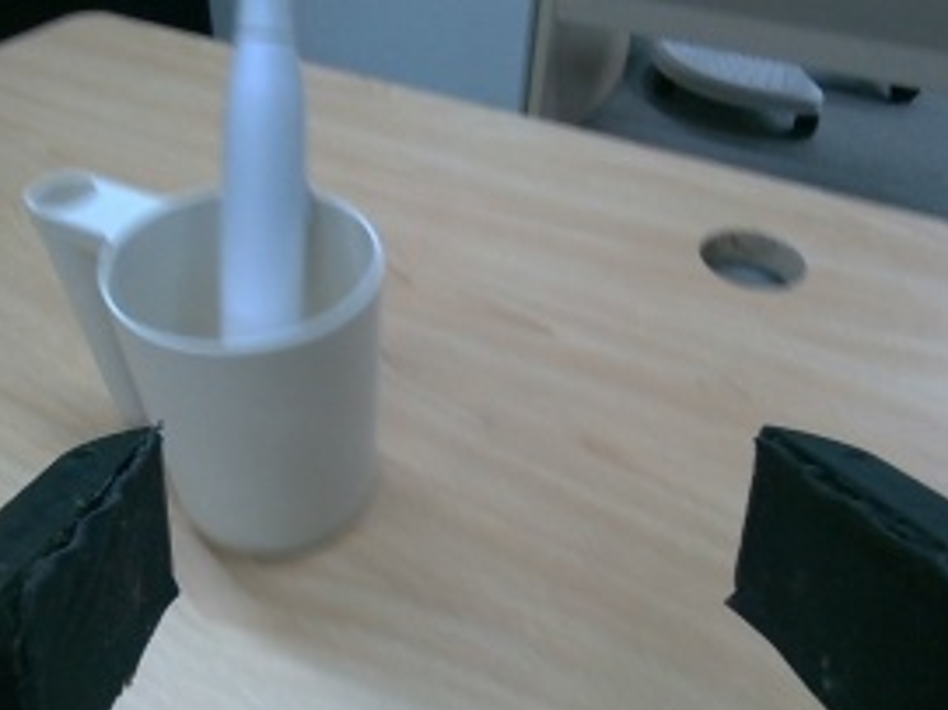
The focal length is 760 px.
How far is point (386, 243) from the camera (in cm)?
38.4
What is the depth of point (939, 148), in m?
1.644
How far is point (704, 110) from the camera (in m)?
1.776
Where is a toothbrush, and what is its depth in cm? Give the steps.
Location: (264, 183)
Endpoints: (225, 171), (302, 171)
Span in the image = 302 - 225 = 77 px
Actual span: about 2.1 cm
Depth = focal length * actual span / span in the image = 760 * 2.1 / 77 = 20.7 cm
